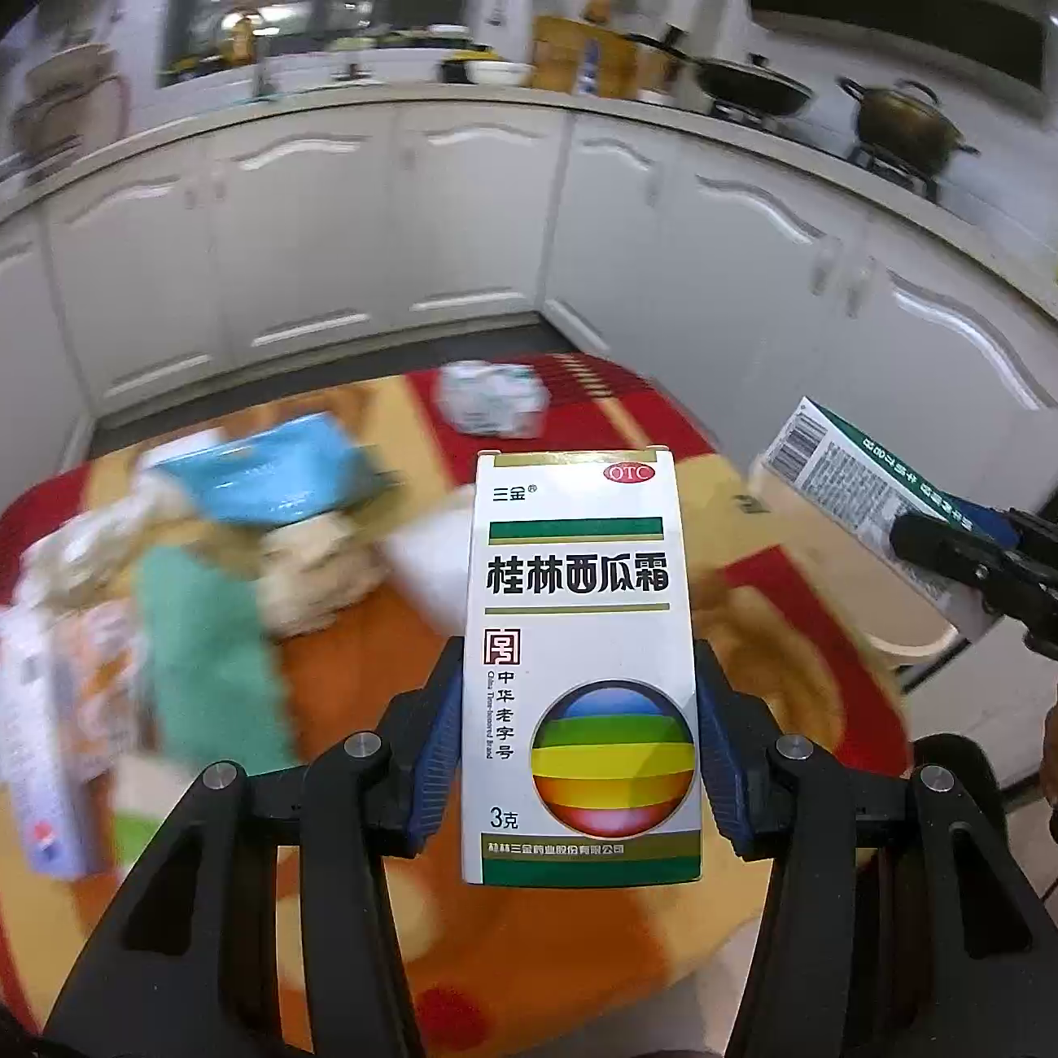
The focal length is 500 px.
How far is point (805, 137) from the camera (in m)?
0.972
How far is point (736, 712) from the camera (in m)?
0.087
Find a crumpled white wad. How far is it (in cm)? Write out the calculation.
Pixel: (491, 400)
Opposite edges: (489, 437), (495, 363)
Size in pixels = √((495 - 489)² + (437 - 363)²) = 74 px
Physical size ≈ 4.7 cm
Depth = focal length × physical size / size in pixels = 500 × 4.7 / 74 = 31.8 cm
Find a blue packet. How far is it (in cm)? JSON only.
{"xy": [276, 473], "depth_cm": 19.9}
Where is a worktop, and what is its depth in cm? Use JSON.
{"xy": [642, 961], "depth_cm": 13.7}
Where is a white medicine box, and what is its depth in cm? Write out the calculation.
Pixel: (581, 668)
Opposite edges: (462, 670), (695, 666)
Size in pixels = √((695 - 462)² + (670 - 666)²) = 233 px
Physical size ≈ 4.9 cm
Depth = focal length × physical size / size in pixels = 500 × 4.9 / 233 = 10.5 cm
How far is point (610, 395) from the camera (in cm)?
36.8
